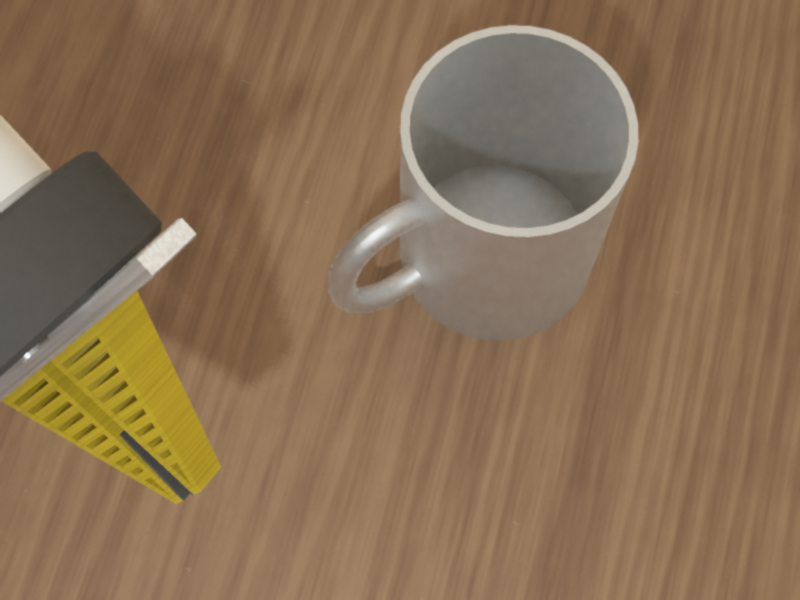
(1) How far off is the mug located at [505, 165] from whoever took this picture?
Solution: About 51.2 cm.
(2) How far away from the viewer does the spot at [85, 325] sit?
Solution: About 30.9 cm.
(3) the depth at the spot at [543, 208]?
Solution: About 50.6 cm.
